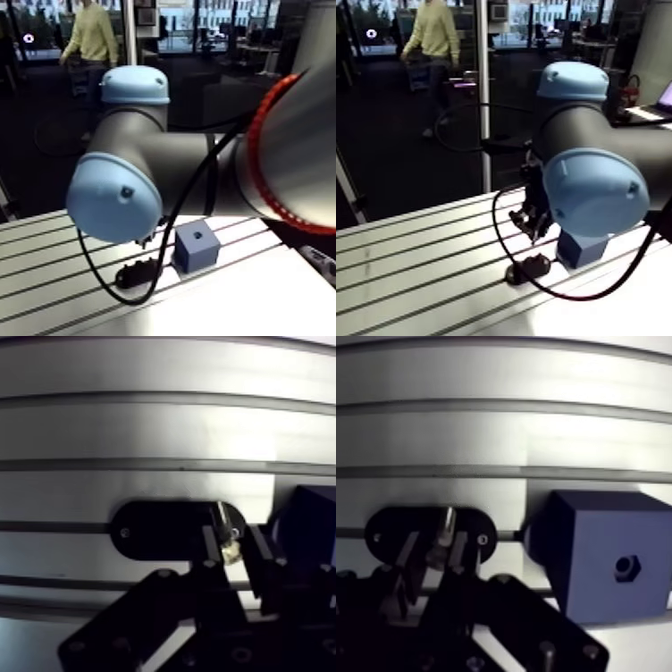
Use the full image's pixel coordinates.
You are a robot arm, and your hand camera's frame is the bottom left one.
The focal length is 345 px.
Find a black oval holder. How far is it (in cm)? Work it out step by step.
Pixel: (159, 527)
Edges: (164, 500), (164, 560)
Apparent span = 560 - 500 = 60 px
Actual span ~ 4.5 cm
Depth = focal length * actual span / apparent span = 345 * 4.5 / 60 = 25.9 cm
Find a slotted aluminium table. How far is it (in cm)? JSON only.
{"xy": [61, 433], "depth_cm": 24.7}
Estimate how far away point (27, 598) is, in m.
0.280
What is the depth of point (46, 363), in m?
0.233
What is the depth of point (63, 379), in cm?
23.7
